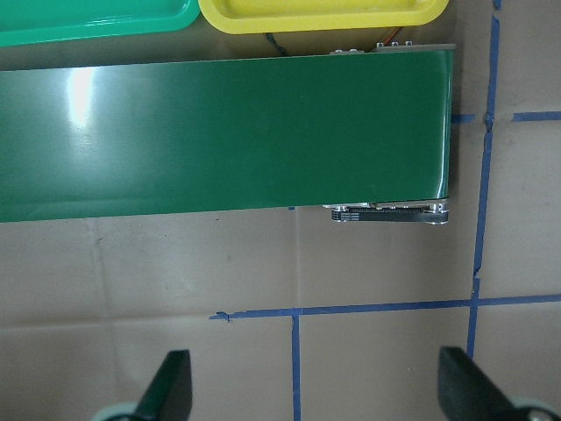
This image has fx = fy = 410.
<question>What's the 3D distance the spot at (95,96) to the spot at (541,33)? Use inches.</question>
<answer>roughly 19.4 inches</answer>
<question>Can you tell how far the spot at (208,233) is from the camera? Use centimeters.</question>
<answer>roughly 50.3 centimeters</answer>
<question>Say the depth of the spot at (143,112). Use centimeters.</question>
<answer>roughly 39.6 centimeters</answer>
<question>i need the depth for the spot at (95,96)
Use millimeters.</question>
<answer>roughly 390 millimeters</answer>
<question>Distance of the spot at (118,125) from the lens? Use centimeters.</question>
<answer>roughly 39.8 centimeters</answer>
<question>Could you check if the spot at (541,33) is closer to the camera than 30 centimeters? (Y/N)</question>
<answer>N</answer>
